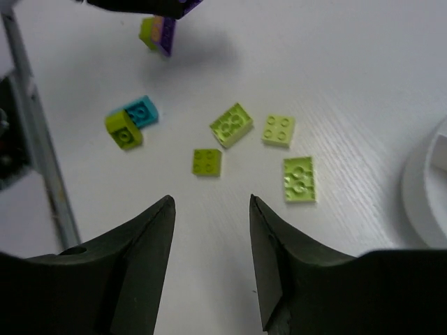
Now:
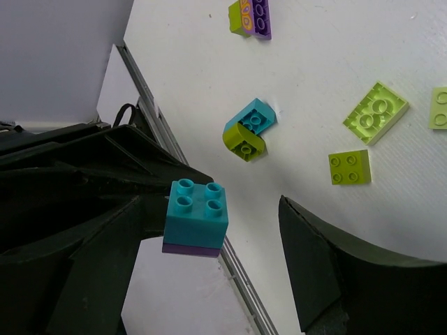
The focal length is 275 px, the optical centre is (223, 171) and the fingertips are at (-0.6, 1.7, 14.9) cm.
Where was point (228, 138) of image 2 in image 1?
[111, 121]
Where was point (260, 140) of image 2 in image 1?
[139, 133]
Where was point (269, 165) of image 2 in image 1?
[141, 156]
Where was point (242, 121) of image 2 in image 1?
[128, 110]
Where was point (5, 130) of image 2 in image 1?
out of view
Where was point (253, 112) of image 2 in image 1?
[141, 104]
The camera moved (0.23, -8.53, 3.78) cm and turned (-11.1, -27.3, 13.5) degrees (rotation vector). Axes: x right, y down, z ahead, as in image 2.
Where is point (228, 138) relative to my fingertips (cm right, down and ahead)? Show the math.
In image 1: (111, 121)
Lens distortion: small
Corrected for the turn = (111, 121) rotated by (11.1, 27.3, -13.5) degrees = (231, 81)
Parallax in y = 81 - 138 = -57 px
Pixels from centre = 81 - 171 = -90 px
Depth = (focal length * move down - pixels from centre * move ahead) / parallax = (275 * (-8.53) - (-90) * 3.78) / (-57) = (-2345.75 - (-340.2)) / (-57) = -2005.55 / (-57) = 35.2 cm
Right of the camera = (x - centre x) * depth / focal length = (228 - 223) * 35.2 / 275 = 0.6 cm
Down from the camera = (y - centre y) * depth / focal length = (138 - 171) * 35.2 / 275 = -4.2 cm
Offset = (right, down, depth) - fingertips = (0.6, -4.2, 35.2) - (-0.6, 1.7, 14.9) = (1.2, -5.9, 20.3) cm
Between the fingers? no
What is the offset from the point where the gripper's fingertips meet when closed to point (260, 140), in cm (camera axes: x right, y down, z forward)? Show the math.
In image 1: (139, 133)
Lens distortion: small
Corrected for the turn = (139, 133) rotated by (11.1, 27.3, -13.5) degrees = (258, 84)
Parallax in y = 84 - 140 = -56 px
Pixels from centre = 84 - 171 = -87 px
Depth = (focal length * move down - pixels from centre * move ahead) / parallax = (275 * (-8.53) - (-87) * 3.78) / (-56) = (-2345.75 - (-328.86)) / (-56) = -2016.89 / (-56) = 36.0 cm
Right of the camera = (x - centre x) * depth / focal length = (260 - 223) * 36.0 / 275 = 4.8 cm
Down from the camera = (y - centre y) * depth / focal length = (140 - 171) * 36.0 / 275 = -4.1 cm
Offset = (right, down, depth) - fingertips = (4.8, -4.1, 36.0) - (-0.6, 1.7, 14.9) = (5.4, -5.8, 21.1) cm
Between the fingers? no
